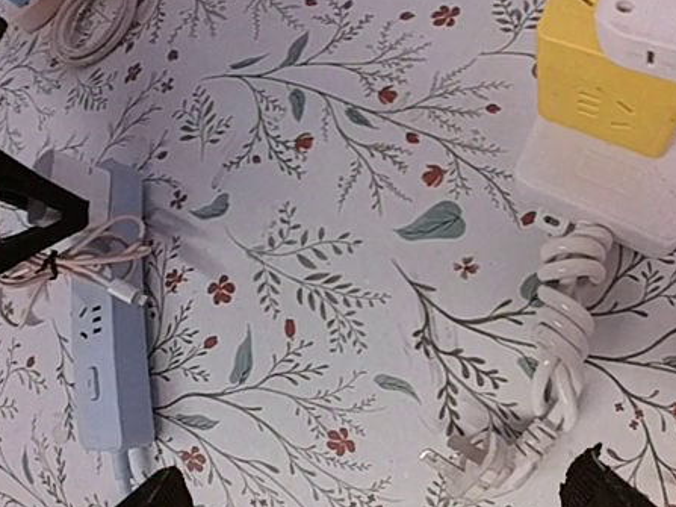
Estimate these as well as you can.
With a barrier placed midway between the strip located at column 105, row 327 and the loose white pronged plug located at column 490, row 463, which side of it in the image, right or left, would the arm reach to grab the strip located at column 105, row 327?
Left.

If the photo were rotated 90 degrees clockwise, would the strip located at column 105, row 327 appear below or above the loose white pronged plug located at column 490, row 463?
Above.

